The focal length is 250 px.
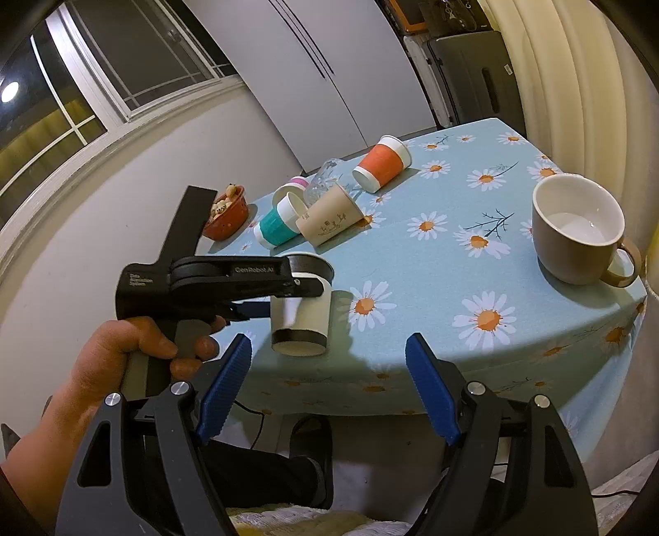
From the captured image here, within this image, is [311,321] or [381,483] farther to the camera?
[381,483]

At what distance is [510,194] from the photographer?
0.258 meters

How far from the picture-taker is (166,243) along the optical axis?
156 millimetres

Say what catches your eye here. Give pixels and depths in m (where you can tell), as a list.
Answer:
- brown mug [577, 235]
- cup [303, 322]: 0.222 m

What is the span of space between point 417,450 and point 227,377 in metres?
0.565

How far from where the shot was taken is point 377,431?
1.725 ft

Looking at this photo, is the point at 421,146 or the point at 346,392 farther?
the point at 421,146

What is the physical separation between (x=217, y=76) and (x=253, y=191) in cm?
83.7

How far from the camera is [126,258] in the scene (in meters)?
0.628

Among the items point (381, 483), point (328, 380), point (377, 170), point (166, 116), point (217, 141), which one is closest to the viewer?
point (328, 380)

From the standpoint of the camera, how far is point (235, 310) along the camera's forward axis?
24.3 cm

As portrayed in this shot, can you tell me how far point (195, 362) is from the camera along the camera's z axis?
0.506 ft

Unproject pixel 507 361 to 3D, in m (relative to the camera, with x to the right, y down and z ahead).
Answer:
(0.163, 0.079, 0.176)

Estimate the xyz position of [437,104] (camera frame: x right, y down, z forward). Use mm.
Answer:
(659, -1007, 1151)

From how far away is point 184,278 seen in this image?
14.1 cm

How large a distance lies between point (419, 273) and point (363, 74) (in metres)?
1.512

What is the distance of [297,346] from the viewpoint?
0.742 feet

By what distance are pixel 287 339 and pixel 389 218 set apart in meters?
0.229
